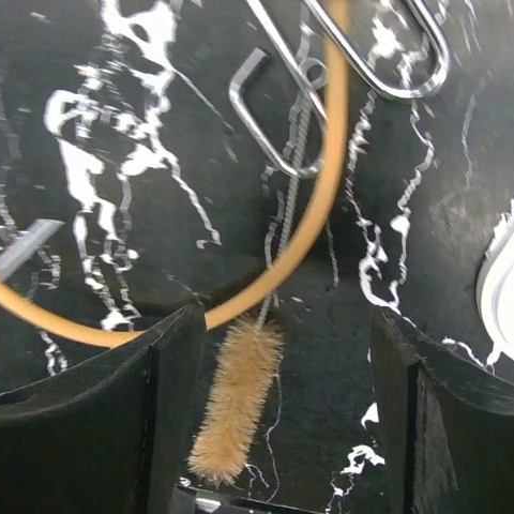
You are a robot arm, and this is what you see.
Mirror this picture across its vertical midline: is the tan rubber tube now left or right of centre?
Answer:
right
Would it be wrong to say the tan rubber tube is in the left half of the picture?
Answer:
no
